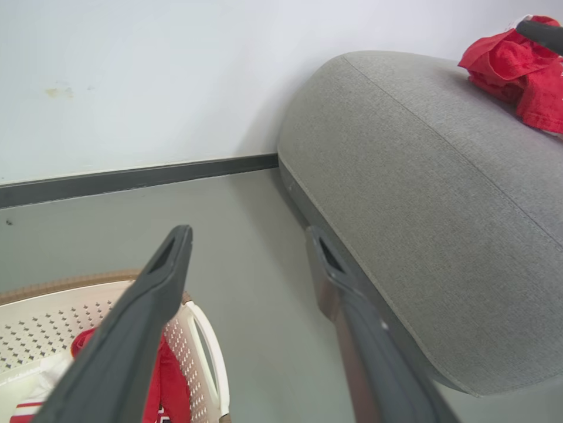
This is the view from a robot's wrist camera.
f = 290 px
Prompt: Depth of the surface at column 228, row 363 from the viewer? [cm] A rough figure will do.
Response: 42

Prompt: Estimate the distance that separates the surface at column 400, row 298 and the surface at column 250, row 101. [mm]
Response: 444

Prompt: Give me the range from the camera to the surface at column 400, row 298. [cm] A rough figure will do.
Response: 45

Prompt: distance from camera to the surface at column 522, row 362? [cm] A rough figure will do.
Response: 34

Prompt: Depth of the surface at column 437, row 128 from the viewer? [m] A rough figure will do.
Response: 0.40

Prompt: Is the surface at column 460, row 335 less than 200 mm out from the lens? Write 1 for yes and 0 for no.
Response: 0

